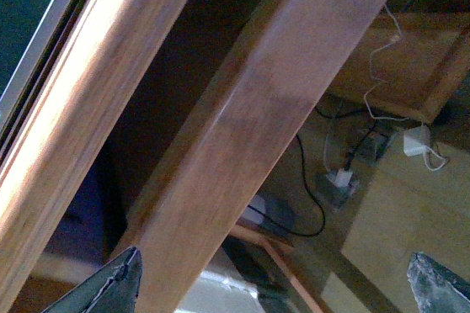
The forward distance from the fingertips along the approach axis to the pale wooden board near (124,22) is 5.7 cm.
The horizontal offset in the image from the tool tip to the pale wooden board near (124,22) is 5.2 cm left.
